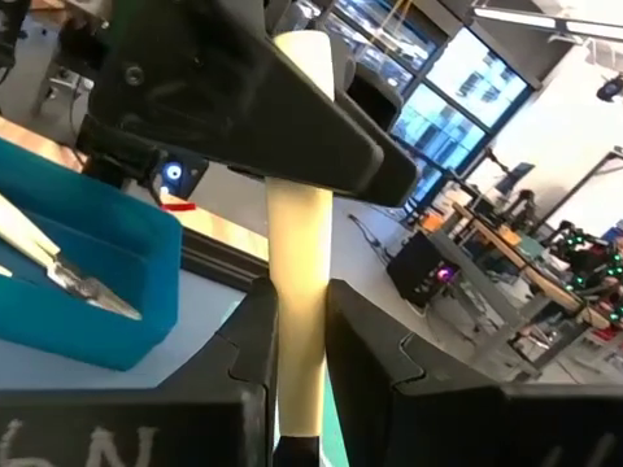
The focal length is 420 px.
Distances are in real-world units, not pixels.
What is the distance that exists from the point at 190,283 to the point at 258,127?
1.455 ft

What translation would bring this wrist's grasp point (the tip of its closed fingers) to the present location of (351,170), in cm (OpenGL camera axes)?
(1.0, 3.3, 0.9)

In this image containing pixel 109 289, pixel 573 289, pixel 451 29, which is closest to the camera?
pixel 109 289

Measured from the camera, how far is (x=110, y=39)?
111mm

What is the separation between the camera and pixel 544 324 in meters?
3.462

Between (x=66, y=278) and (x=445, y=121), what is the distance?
5114 millimetres

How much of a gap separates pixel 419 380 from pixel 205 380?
31 mm

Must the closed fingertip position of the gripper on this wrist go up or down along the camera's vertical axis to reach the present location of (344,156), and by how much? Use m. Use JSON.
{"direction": "up", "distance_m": 0.036}

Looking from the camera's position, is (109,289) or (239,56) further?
(109,289)

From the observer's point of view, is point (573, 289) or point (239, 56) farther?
point (573, 289)

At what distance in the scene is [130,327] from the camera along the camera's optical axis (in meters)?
0.321

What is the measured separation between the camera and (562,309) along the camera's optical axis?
3.106 metres

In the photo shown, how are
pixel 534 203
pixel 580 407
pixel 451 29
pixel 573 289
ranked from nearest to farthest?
pixel 580 407 → pixel 573 289 → pixel 534 203 → pixel 451 29

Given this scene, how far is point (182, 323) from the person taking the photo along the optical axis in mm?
448

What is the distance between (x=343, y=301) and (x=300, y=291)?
0.51 inches

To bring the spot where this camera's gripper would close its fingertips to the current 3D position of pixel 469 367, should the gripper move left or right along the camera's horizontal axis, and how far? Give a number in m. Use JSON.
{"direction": "right", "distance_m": 0.025}

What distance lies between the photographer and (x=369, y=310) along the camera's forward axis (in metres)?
0.089

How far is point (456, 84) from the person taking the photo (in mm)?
4845

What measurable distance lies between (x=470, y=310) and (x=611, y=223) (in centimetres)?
147.2

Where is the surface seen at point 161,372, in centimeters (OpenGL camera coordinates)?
(-13.8, -12.8, -37.7)

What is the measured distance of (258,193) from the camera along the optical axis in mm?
3647

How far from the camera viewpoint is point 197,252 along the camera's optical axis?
0.559 meters

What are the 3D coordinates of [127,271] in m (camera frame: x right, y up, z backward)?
(-0.205, -0.043, -0.454)

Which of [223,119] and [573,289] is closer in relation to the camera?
[223,119]

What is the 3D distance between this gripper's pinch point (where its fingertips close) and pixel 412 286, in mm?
3552

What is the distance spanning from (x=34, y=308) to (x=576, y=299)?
10.894 feet

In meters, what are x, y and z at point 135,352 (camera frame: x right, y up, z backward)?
(-0.146, -0.099, -0.340)
